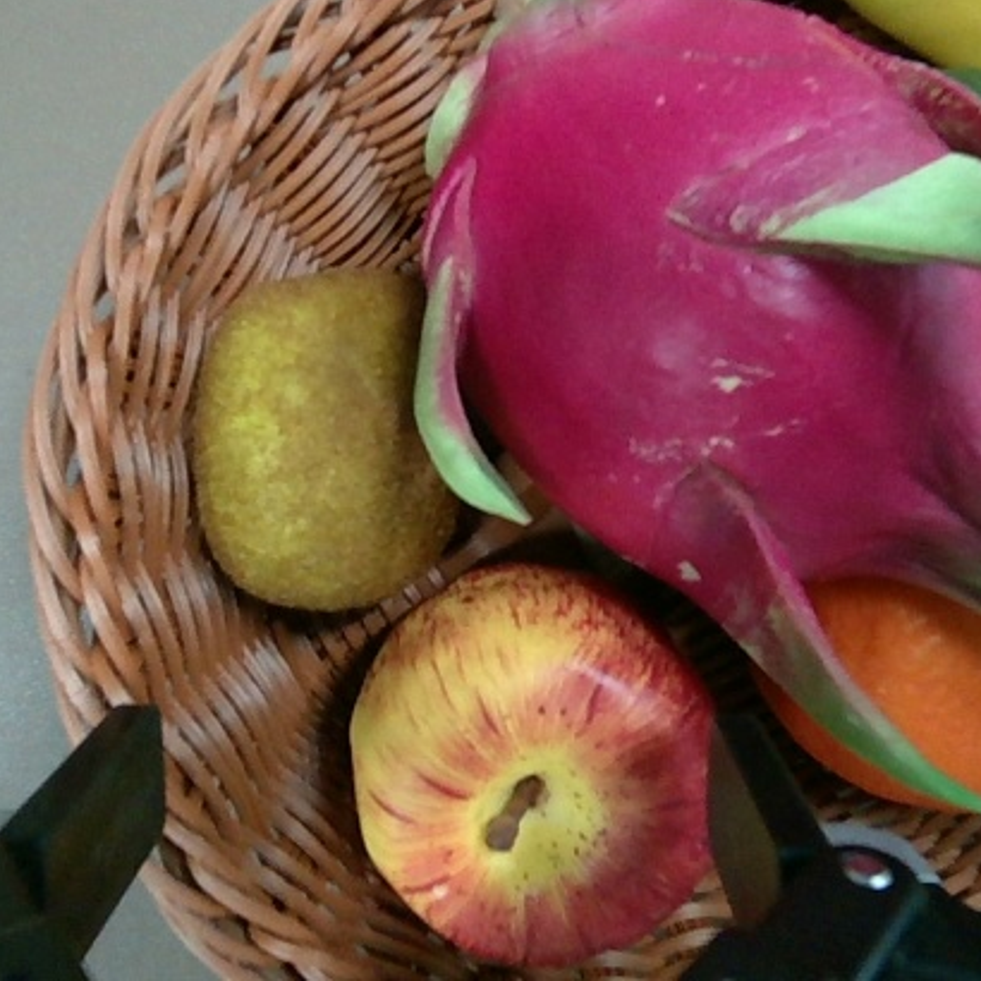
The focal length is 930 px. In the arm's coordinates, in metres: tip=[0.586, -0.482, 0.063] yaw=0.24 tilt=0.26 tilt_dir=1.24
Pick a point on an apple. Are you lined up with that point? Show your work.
Apple: at (529, 793)
Going straight down, the gripper lands at: (437, 767)
Error right in the picture ≈ 0.017 m
Error up in the picture ≈ -0.006 m
Picture right, in the arm's axes = (cos(yaw), sin(yaw)) = (cos(0.24), sin(0.24)) = (0.971, 0.238)
Picture up, in the arm's axes = (-sin(yaw), cos(yaw)) = (-0.238, 0.971)
Move = error right * picture right + error up * picture up = 0.017 * (0.971, 0.238) + (-0.006) * (-0.238, 0.971) = (0.018, -0.002) m
New position = tip + move = (0.586, -0.482) + (0.018, -0.002) = (0.604, -0.484) m
Distance to move = sqrt(0.018^2 + (-0.002)^2) = 0.018 m
Lined up (within 0.02 m)? 0.018 < 0.02, so yes
